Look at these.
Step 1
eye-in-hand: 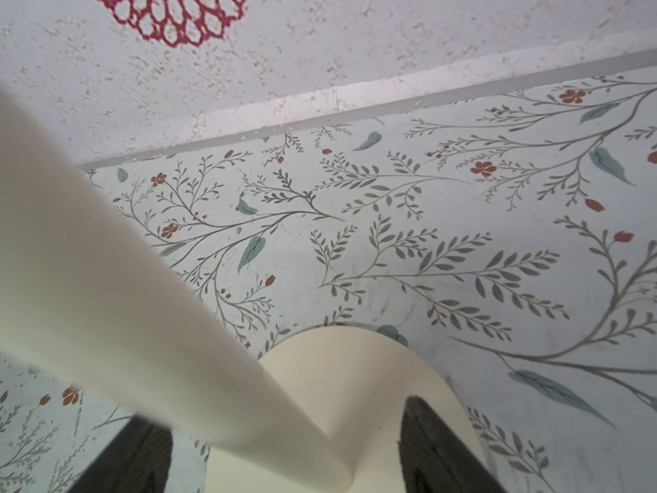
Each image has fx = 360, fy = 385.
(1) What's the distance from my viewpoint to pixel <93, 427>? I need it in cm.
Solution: Around 22.9 centimeters.
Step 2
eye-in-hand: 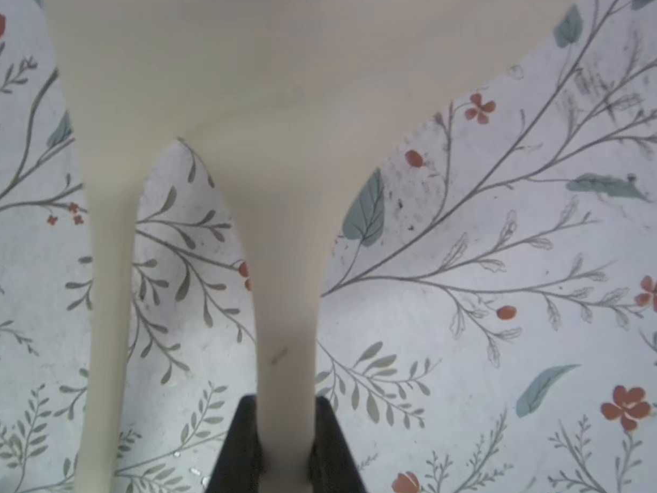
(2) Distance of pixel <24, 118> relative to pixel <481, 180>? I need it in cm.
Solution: Around 19.6 centimeters.
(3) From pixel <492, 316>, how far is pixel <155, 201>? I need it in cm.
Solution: Around 15.4 centimeters.
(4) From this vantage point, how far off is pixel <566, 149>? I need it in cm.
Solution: Around 16.6 centimeters.
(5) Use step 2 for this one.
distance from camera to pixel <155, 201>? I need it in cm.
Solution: Around 14.4 centimeters.
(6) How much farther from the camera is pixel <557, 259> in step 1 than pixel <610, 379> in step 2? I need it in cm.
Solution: 4.7 centimeters.
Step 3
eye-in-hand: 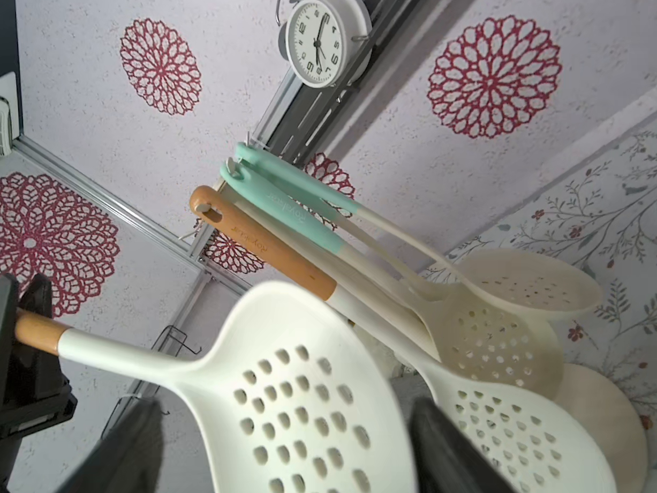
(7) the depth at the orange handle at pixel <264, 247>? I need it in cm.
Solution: Around 26.3 centimeters.
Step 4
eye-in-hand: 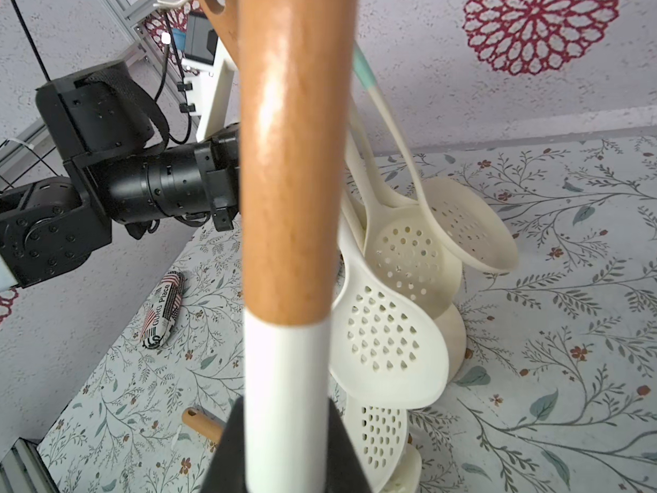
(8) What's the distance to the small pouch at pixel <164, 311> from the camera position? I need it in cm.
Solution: Around 65.3 centimeters.
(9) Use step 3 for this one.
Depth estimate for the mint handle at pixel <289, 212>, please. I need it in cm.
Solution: Around 27.9 centimeters.
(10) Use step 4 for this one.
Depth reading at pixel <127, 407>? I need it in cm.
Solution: Around 59.2 centimeters.
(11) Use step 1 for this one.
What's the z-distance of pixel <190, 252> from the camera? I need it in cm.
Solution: Around 29.3 centimeters.
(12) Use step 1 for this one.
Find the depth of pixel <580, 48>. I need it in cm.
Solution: Around 33.3 centimeters.
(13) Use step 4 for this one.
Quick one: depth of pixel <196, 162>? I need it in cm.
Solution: Around 27.3 centimeters.
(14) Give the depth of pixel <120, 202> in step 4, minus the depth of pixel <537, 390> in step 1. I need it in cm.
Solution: 7.2 centimeters.
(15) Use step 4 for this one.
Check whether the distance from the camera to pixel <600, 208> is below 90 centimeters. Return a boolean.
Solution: True
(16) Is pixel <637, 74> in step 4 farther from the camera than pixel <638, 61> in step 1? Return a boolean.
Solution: True
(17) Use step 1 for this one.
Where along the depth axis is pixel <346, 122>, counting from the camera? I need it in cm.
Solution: Around 34.1 centimeters.
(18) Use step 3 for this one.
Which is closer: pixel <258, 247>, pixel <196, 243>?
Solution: Pixel <258, 247>.
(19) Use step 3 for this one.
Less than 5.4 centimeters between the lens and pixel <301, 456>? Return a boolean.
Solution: False
